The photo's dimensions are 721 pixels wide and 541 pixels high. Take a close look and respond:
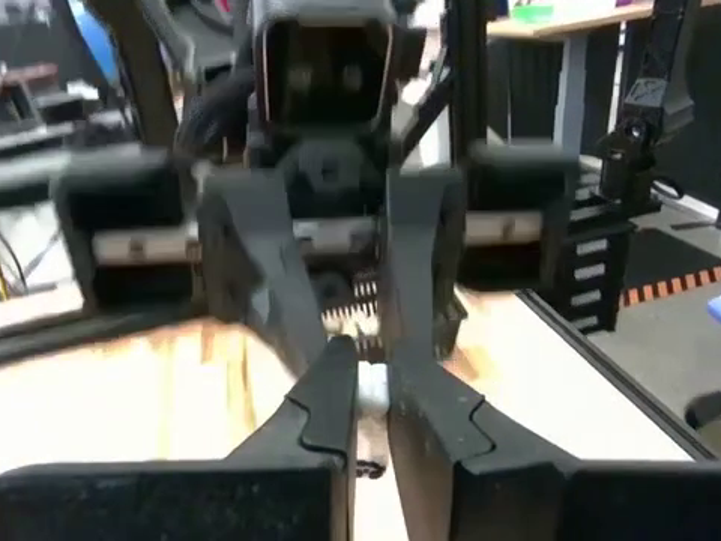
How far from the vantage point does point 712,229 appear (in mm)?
2386

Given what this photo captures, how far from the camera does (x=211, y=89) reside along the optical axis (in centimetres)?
25.4

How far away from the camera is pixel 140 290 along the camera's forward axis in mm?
181

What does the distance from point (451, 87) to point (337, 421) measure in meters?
0.547

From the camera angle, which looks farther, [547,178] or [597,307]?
[597,307]

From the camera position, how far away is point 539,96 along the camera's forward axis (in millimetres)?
3015

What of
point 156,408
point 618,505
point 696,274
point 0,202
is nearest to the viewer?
point 618,505

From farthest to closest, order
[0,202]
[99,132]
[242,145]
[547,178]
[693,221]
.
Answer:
[693,221] → [99,132] → [0,202] → [242,145] → [547,178]

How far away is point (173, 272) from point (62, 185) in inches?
1.92

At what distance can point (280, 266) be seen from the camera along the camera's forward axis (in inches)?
5.51

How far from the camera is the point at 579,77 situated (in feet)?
6.928

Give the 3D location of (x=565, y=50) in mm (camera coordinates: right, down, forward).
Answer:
(842, -909, 2068)

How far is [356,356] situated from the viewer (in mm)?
95

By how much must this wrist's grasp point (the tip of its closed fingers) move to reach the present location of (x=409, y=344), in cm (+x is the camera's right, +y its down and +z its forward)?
(0.9, -0.2, 1.3)

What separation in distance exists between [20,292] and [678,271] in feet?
7.699

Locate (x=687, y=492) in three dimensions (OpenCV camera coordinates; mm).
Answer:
(24, 16, 37)

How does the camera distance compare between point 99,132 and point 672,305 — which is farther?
point 672,305

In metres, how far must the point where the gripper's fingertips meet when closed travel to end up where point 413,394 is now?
0.033

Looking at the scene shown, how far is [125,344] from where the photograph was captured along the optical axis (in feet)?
1.845

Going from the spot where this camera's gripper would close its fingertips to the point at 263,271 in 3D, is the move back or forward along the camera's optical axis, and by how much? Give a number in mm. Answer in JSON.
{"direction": "forward", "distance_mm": 29}

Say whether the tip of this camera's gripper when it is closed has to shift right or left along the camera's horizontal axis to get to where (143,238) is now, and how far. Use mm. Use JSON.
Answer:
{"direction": "left", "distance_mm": 80}

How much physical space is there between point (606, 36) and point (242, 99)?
268.9 cm

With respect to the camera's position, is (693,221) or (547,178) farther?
(693,221)

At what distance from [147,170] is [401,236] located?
0.281 feet

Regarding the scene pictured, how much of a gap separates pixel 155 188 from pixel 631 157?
0.667 meters

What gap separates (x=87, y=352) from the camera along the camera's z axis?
1.830ft

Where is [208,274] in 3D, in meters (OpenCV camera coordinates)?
(-0.053, 0.001, 0.165)
